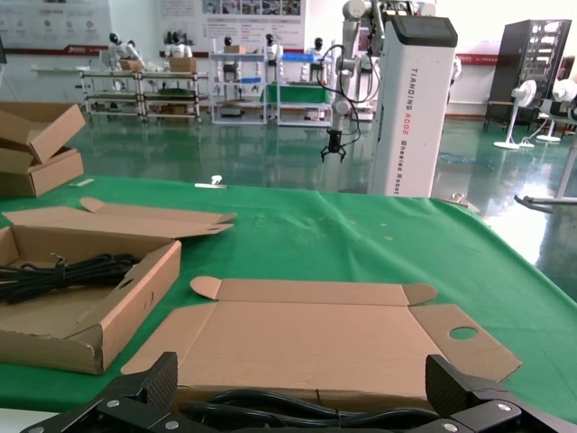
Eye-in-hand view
The scene depth at point column 272, row 262 is 494mm.
The Euclidean distance from point column 372, row 268 to point column 70, row 234 measures 405mm.
Measured from the camera, the farther of point column 152, row 317 and point column 453, row 359 is point column 152, row 317.
The segment joining point column 272, row 262 and point column 152, row 317 has a length of 175mm.
The z-distance from the camera to point column 372, row 268 is 486mm.
